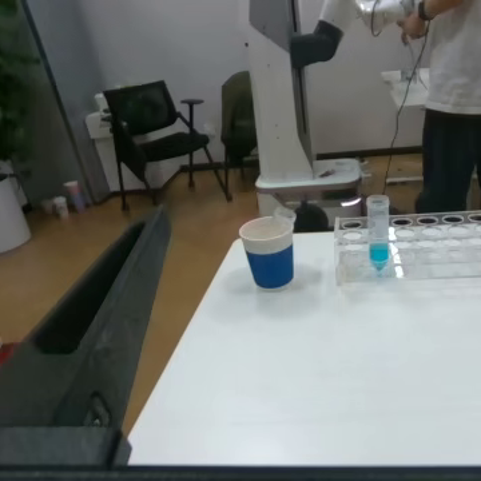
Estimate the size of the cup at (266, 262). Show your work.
Physical size: about 10.4 cm
Opposite edges: (266, 218), (266, 289)
Size in pixels = 289 - 218 = 71 px
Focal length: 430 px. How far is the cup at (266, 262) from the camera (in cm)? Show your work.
Depth = focal length * physical size / size in pixels = 430 * 10.4 / 71 = 63.0 cm
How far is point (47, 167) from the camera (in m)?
3.08
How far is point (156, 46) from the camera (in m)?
3.30
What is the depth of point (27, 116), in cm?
290.5
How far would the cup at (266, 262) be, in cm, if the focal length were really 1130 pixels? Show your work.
Depth = focal length * physical size / size in pixels = 1130 * 10.4 / 71 = 165.5 cm
